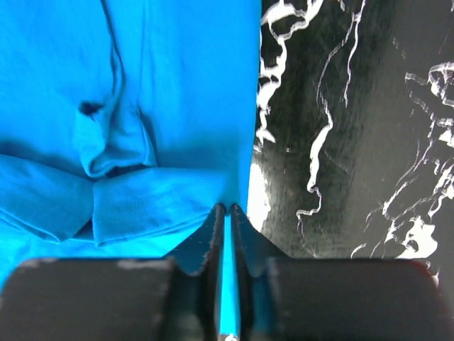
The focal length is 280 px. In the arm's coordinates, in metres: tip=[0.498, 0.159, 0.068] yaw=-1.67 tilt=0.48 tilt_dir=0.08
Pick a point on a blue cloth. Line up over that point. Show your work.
Blue cloth: pixel (128, 97)
Going straight down, the gripper lands at: (231, 182)
Gap right in the image: about -0.064 m
Gap up in the image: about 0.053 m
Image right, in the arm's axes = (cos(yaw), sin(yaw)) = (cos(-1.67), sin(-1.67)) = (-0.099, -0.995)
Image up, in the arm's axes = (-sin(yaw), cos(yaw)) = (0.995, -0.099)
Move = gap right * image right + gap up * image up = -0.064 * (-0.099, -0.995) + 0.053 * (0.995, -0.099) = (0.059, 0.058) m
New position = tip + move = (0.498, 0.159) + (0.059, 0.058) = (0.557, 0.217) m
Length of the move = sqrt(0.059^2 + 0.058^2) = 0.083 m
Lined up before moving (within 0.02 m)? 0.083 >= 0.02, so no
